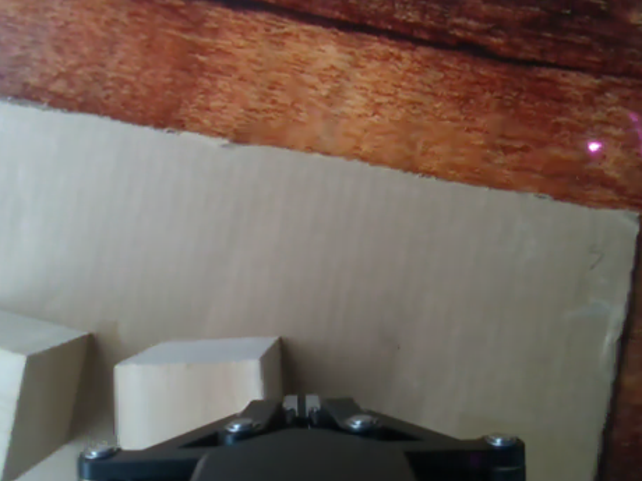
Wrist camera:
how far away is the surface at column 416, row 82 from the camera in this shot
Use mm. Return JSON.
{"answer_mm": 302}
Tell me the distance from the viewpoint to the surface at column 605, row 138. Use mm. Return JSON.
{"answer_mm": 295}
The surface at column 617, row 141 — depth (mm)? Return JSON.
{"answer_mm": 295}
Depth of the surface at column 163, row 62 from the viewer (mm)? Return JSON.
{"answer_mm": 311}
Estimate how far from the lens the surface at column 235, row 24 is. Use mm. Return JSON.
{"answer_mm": 309}
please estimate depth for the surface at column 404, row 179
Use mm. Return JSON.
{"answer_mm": 299}
